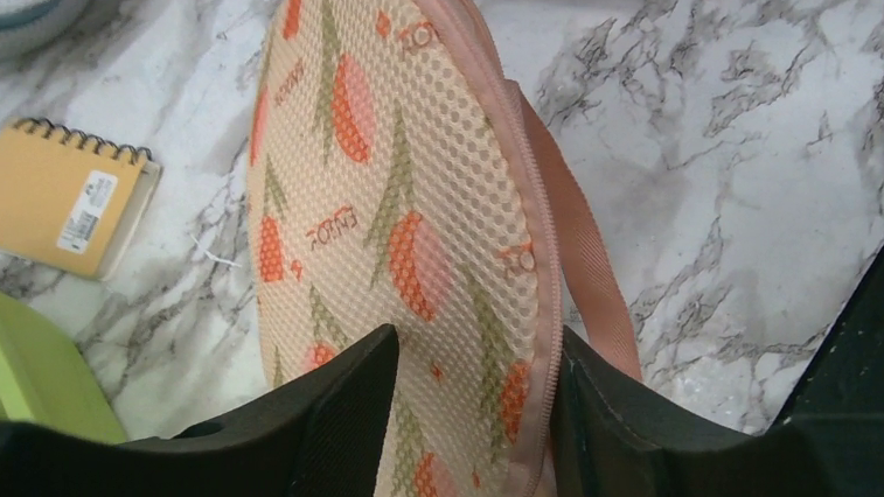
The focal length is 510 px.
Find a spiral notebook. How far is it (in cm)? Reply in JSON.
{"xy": [75, 180], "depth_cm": 30.5}
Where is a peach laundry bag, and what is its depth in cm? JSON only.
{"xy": [422, 221], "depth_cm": 12.5}
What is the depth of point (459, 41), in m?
0.11
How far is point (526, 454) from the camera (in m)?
0.12
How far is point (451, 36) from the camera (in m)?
0.11
